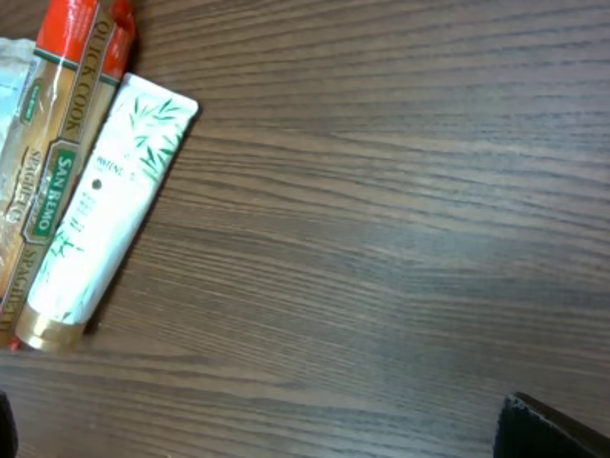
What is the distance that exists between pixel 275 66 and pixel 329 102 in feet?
0.15

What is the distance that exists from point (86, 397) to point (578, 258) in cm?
36.2

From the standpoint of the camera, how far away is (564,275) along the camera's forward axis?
11.08 inches

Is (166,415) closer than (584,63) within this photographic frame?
No

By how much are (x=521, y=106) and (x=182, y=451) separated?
321 millimetres

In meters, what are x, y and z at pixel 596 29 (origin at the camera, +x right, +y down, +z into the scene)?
(0.152, -0.104, 0.279)

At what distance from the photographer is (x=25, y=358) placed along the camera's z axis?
1.352ft

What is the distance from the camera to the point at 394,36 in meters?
0.31

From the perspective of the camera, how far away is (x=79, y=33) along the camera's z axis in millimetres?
321

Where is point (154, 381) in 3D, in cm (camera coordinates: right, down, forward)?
(-11.5, 11.6, 36.7)

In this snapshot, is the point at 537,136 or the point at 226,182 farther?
the point at 226,182

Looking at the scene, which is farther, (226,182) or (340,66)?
(226,182)

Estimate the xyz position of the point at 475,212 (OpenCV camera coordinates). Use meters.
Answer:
(0.096, -0.009, 0.296)

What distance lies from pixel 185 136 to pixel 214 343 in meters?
0.15

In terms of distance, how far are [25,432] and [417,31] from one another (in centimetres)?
44.5

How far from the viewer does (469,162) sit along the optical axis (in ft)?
0.98

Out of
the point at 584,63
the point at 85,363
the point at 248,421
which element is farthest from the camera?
the point at 85,363

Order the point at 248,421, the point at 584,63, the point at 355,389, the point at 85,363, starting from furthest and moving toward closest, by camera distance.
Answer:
the point at 85,363, the point at 248,421, the point at 355,389, the point at 584,63

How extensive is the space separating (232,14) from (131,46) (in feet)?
0.29

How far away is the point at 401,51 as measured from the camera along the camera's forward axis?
1.021 feet

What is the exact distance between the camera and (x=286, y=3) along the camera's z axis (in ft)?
1.10

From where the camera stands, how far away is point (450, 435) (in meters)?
0.30

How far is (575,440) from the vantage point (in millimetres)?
77
